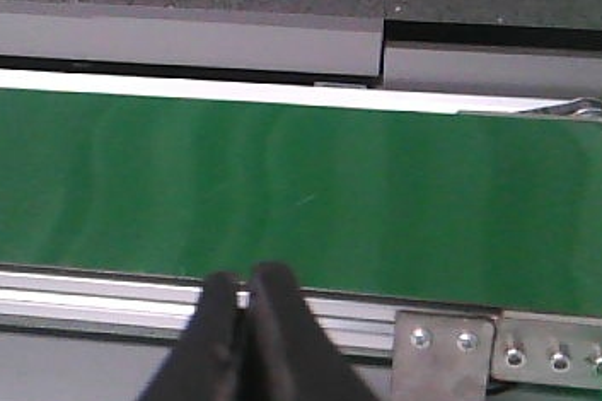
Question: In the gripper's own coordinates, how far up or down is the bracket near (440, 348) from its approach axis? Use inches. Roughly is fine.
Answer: Down: 5 inches.

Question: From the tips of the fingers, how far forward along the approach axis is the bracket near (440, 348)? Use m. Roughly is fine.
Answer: 0.15 metres.

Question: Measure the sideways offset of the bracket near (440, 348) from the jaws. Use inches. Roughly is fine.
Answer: Right: 3 inches.

